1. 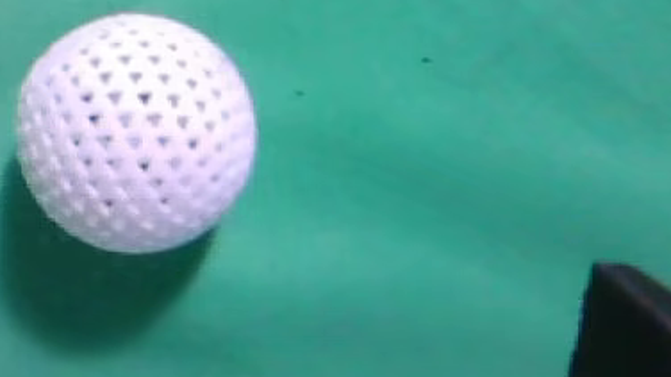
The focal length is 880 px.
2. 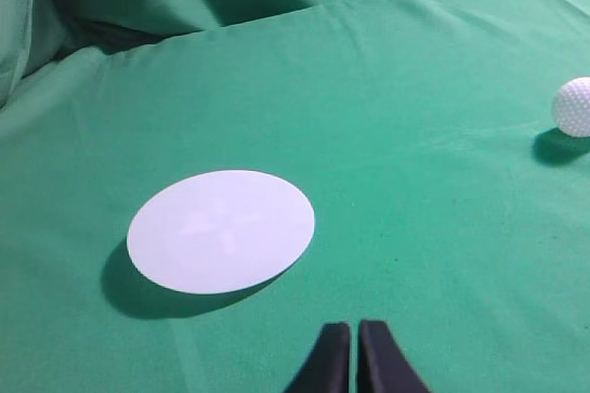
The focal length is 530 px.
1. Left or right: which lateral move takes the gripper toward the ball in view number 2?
Right
